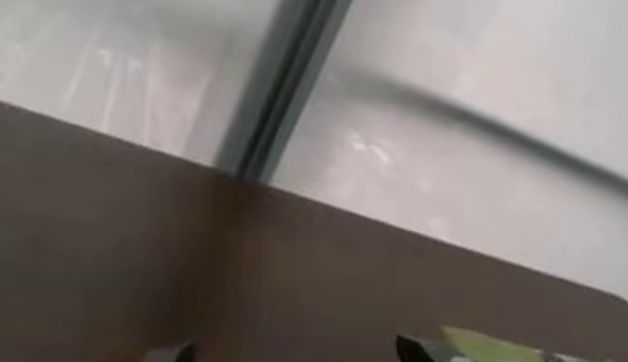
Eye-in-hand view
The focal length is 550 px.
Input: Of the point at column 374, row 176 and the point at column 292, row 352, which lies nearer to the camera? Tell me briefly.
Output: The point at column 292, row 352 sits closer.
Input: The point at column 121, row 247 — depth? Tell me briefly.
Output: It's roughly 0.454 metres from the lens.
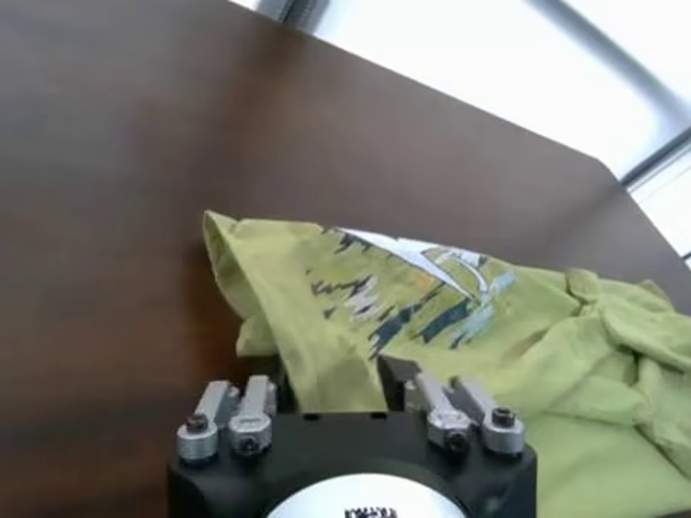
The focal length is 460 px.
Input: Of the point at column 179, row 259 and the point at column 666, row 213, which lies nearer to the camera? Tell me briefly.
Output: The point at column 179, row 259 sits closer.
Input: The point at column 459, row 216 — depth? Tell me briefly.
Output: It's roughly 0.425 metres from the lens.
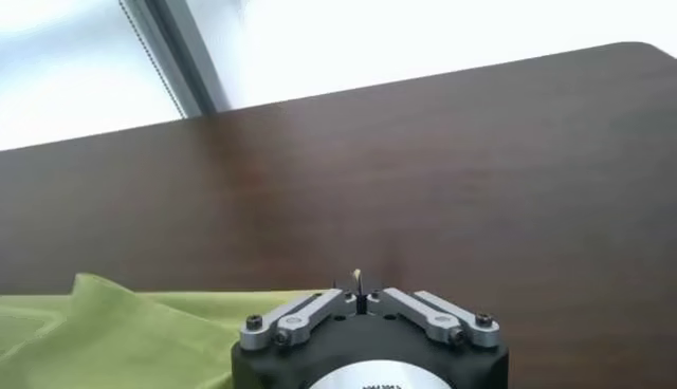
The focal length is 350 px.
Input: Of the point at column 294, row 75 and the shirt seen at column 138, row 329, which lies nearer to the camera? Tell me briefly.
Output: The shirt seen at column 138, row 329 sits closer.
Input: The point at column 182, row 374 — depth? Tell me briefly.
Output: It's roughly 0.217 metres from the lens.
